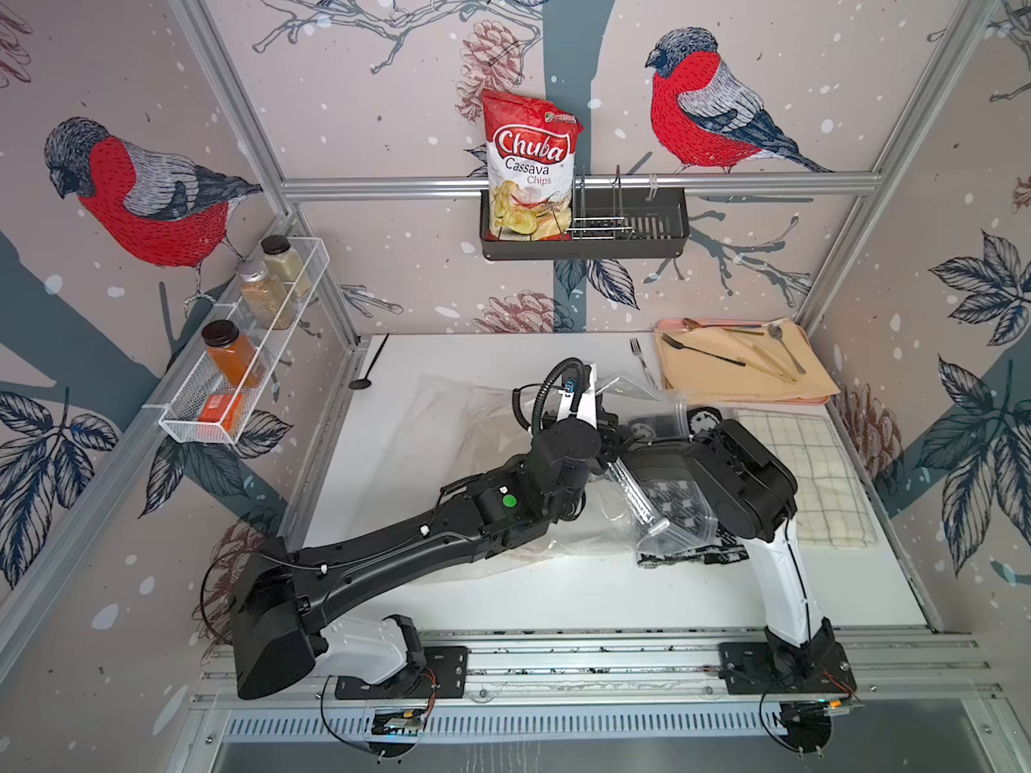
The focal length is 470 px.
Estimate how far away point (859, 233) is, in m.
1.015
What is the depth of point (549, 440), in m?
0.501
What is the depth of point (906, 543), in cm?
91.7
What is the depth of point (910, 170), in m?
0.901
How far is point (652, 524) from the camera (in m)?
0.674
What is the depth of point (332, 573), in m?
0.427
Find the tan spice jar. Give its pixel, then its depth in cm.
(265, 297), 76.2 cm
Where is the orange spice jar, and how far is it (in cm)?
(228, 345), 66.7 cm
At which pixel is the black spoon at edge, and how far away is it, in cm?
(364, 384), 114.2 cm
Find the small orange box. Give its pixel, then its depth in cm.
(217, 408), 68.2 cm
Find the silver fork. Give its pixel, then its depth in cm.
(635, 348), 121.2 cm
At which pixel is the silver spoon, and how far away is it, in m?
(775, 330), 1.219 m
